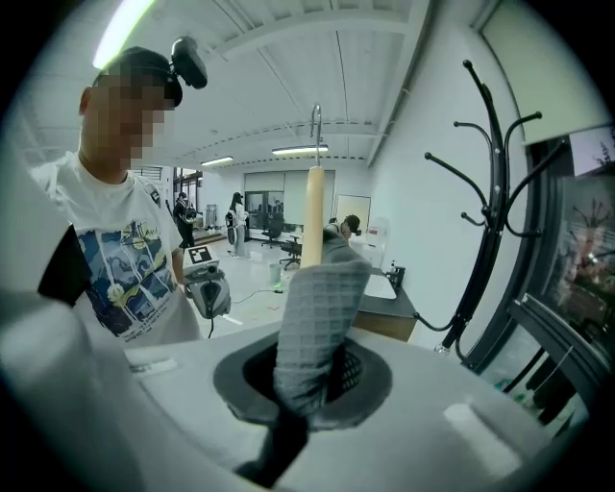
Where along the depth axis is point (284,234), counting from the camera? Use centimeters.
Answer: 490 centimetres
When you look at this picture and think about how far things are from the camera, which would you say is nearer, point (210,139) or point (404,158)?
Answer: point (404,158)
please estimate depth for point (293,111)
Use centimeters.
Answer: 183 centimetres
